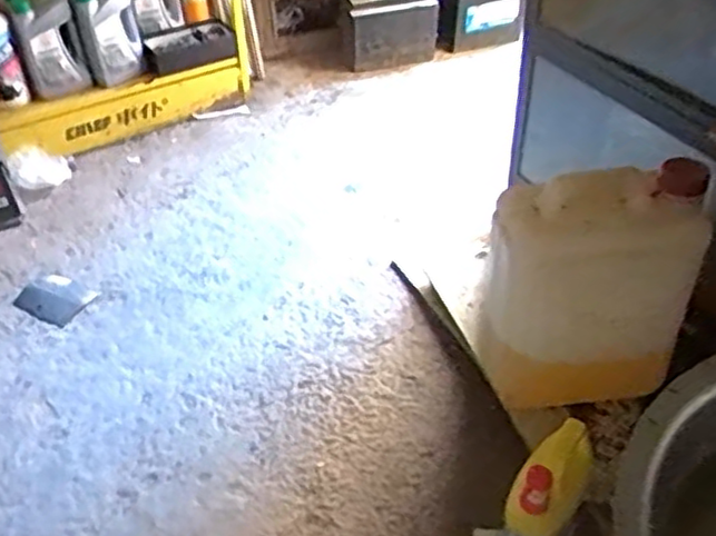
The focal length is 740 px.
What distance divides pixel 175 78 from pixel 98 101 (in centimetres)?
20.4

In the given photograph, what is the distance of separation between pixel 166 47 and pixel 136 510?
49.04 inches

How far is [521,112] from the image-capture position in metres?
1.546

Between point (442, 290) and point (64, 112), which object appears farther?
point (64, 112)

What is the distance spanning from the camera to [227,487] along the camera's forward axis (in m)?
1.131

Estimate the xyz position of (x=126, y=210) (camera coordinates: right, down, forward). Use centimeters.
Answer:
(-53.8, -13.3, 170.2)

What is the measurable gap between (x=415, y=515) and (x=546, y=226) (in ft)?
1.493

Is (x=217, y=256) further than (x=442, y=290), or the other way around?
(x=217, y=256)

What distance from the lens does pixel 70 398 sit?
4.174 ft

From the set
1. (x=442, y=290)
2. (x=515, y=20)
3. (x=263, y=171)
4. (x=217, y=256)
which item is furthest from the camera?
(x=515, y=20)

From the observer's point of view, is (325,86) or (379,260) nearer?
(379,260)

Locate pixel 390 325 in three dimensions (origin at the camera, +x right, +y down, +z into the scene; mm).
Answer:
(60, 107, 1387)

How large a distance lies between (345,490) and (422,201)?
806 millimetres

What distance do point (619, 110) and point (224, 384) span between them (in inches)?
31.89

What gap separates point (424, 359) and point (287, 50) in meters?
1.430

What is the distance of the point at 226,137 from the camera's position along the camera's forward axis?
194.6 cm

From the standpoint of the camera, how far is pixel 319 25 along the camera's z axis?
2.276m

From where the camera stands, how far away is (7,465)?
1171 millimetres

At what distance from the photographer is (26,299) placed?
145.7 cm

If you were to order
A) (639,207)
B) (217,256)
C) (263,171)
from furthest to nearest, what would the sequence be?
(263,171)
(217,256)
(639,207)

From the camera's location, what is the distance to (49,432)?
4.007ft

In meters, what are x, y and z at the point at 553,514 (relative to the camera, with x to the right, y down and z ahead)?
(0.238, 0.300, 0.910)

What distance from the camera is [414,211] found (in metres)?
1.698
